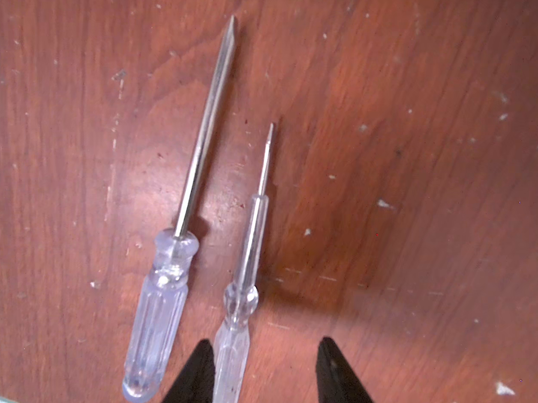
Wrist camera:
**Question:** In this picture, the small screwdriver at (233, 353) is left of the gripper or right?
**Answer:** left

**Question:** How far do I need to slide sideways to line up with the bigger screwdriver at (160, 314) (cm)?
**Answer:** 4.5 cm left

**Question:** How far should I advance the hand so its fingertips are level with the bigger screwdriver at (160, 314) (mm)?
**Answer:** 20 mm

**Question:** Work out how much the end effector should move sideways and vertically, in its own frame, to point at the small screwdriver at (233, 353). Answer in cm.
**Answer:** 1.6 cm left and 2.0 cm down

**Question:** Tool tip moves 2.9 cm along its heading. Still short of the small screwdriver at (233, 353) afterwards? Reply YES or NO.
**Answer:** NO

